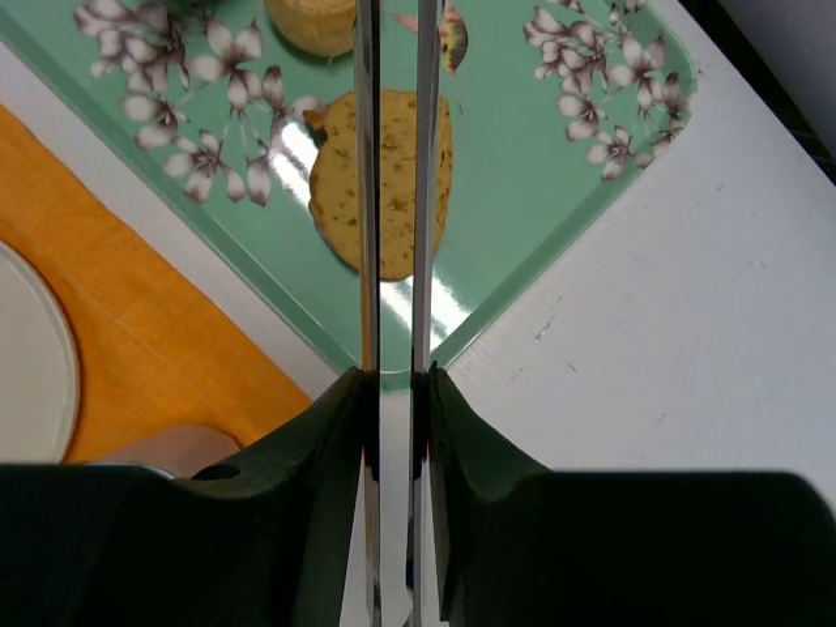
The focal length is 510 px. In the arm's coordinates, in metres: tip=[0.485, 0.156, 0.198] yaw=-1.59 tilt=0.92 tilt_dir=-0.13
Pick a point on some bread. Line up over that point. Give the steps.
Bread: pixel (335, 208)
Where the gripper would land: (369, 353)
Error right in the picture ≈ -0.023 m
Error up in the picture ≈ 0.085 m
Picture right, in the arm's axes = (cos(yaw), sin(yaw)) = (cos(-1.59), sin(-1.59)) = (-0.019, -1.000)
Picture up, in the arm's axes = (-sin(yaw), cos(yaw)) = (1.000, -0.019)
Move = error right × picture right + error up × picture up = -0.023 × (-0.019, -1.000) + 0.085 × (1.000, -0.019) = (0.085, 0.021) m
Goal = tip + move = (0.485, 0.156) + (0.085, 0.021) = (0.570, 0.177) m
Distance to move = √(0.085² + 0.021²) = 0.088 m
Lined up to begin with (within 0.02 m)? 0.088 ≥ 0.02, so no
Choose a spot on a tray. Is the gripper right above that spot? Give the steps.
Tray: pixel (567, 92)
Where the gripper would land: (369, 353)
Error right in the picture ≈ 0.128 m
Error up in the picture ≈ 0.173 m
Picture right, in the arm's axes = (cos(yaw), sin(yaw)) = (cos(-1.59), sin(-1.59)) = (-0.019, -1.000)
Picture up, in the arm's axes = (-sin(yaw), cos(yaw)) = (1.000, -0.019)
Move = error right × picture right + error up × picture up = 0.128 × (-0.019, -1.000) + 0.173 × (1.000, -0.019) = (0.171, -0.131) m
Goal = tip + move = (0.485, 0.156) + (0.171, -0.131) = (0.656, 0.025) m
Distance to move = √(0.171² + (-0.131)²) = 0.215 m
Lined up (within 0.02 m)? 0.215 ≥ 0.02, so no
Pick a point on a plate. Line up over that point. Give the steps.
Plate: pixel (39, 366)
Where the gripper would land: (369, 353)
Error right in the picture ≈ -0.191 m
Error up in the picture ≈ -0.009 m
Picture right, in the arm's axes = (cos(yaw), sin(yaw)) = (cos(-1.59), sin(-1.59)) = (-0.019, -1.000)
Picture up, in the arm's axes = (-sin(yaw), cos(yaw)) = (1.000, -0.019)
Move = error right × picture right + error up × picture up = -0.191 × (-0.019, -1.000) + (-0.009) × (1.000, -0.019) = (-0.005, 0.191) m
Goal = tip + move = (0.485, 0.156) + (-0.005, 0.191) = (0.480, 0.347) m
Distance to move = √((-0.005)² + 0.191²) = 0.191 m
Lined up to begin with (within 0.02 m)? 0.191 ≥ 0.02, so no
